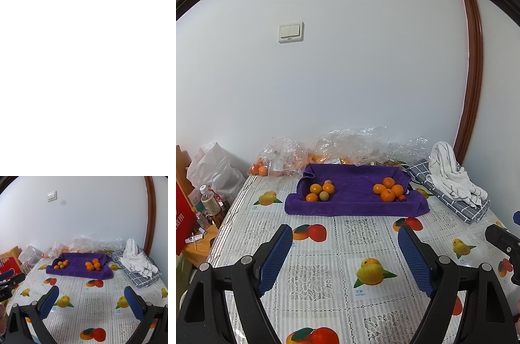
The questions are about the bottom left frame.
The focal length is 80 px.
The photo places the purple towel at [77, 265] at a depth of 51 centimetres.
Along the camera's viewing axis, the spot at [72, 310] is 26 centimetres out.
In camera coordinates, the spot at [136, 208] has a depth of 43 centimetres.
